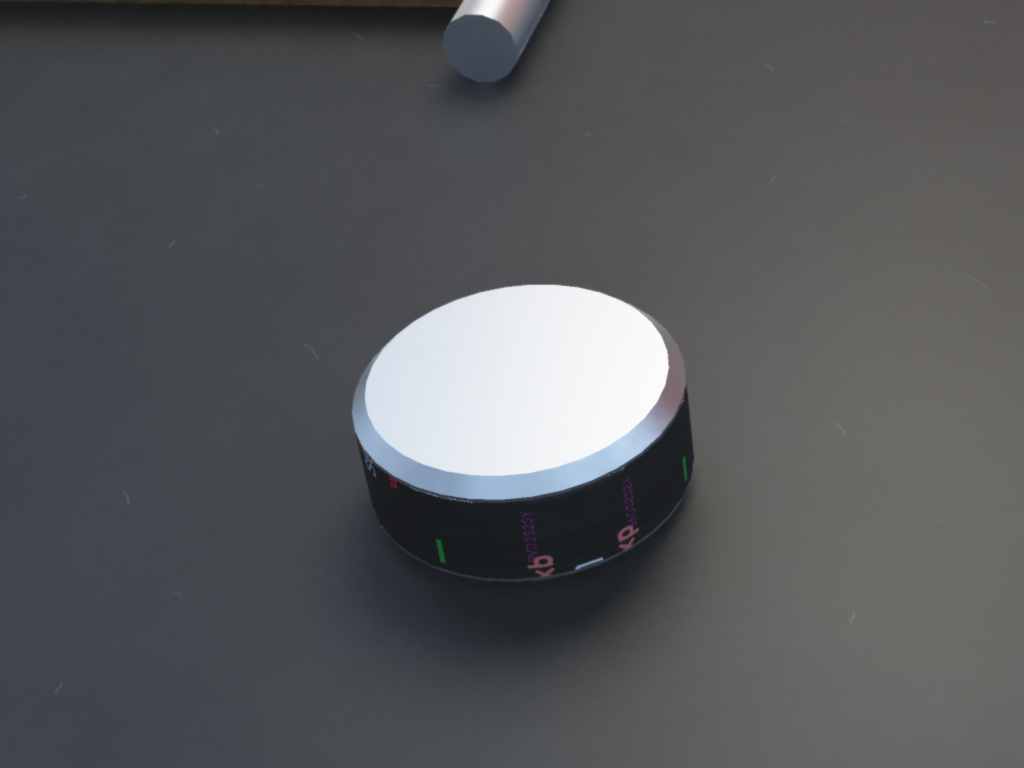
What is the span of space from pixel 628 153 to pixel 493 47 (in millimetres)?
72

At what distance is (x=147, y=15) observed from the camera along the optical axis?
2.498 ft

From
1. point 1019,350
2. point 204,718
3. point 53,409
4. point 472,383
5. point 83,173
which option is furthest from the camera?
point 83,173

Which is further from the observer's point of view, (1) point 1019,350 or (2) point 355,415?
(1) point 1019,350

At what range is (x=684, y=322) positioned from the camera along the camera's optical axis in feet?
1.839

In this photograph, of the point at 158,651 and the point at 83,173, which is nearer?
the point at 158,651

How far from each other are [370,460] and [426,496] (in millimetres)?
21

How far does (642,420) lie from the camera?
474 mm

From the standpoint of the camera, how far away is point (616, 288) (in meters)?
0.578

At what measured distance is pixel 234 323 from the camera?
1.936 feet

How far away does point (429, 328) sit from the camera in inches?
20.27

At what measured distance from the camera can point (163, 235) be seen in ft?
2.082

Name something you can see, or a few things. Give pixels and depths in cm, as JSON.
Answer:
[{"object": "can", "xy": [525, 432], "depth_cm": 47.6}]

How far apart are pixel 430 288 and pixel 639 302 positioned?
65 millimetres

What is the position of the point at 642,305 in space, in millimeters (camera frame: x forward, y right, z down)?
(570, 38, -23)

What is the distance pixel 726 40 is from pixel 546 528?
0.273m

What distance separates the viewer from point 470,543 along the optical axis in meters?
0.475

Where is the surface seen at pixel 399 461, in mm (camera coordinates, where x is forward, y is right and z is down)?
(476, -27, 19)
